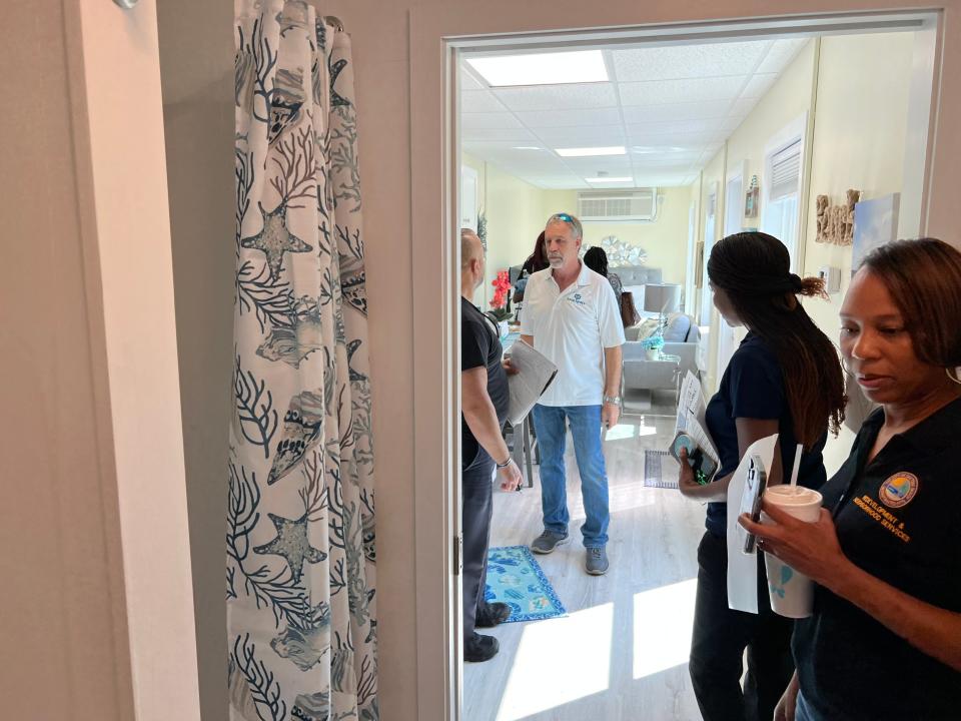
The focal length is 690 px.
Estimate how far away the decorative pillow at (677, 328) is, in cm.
711.3
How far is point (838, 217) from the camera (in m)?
2.467
